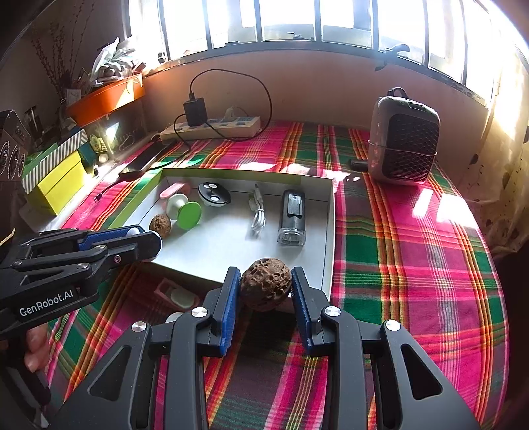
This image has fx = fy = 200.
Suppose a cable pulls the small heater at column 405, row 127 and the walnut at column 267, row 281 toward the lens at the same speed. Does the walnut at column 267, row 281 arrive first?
Yes.

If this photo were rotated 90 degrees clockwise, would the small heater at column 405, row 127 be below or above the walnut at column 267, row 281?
Below.

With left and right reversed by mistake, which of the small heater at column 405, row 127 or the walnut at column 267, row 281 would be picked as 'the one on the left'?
The small heater.

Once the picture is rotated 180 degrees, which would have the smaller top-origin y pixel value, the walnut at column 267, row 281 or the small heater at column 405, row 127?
The walnut.

